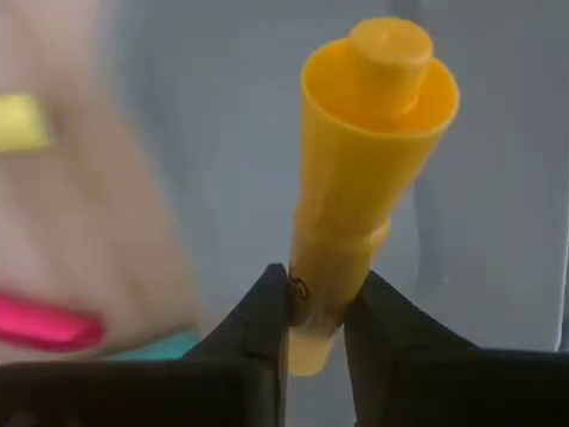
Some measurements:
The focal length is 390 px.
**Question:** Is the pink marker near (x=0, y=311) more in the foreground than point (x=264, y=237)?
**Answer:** yes

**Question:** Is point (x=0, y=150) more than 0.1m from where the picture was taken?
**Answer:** yes

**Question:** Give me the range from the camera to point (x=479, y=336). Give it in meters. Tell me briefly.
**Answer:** Point (x=479, y=336) is at a depth of 0.194m.

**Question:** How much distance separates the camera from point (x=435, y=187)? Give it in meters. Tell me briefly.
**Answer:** Relative to the camera, point (x=435, y=187) sits at a depth of 0.192m.

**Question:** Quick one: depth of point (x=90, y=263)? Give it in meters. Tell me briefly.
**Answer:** Measured from the camera, point (x=90, y=263) is 0.163m away.

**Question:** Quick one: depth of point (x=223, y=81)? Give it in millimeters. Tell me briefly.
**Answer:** The z-distance from the camera to point (x=223, y=81) is 160mm.

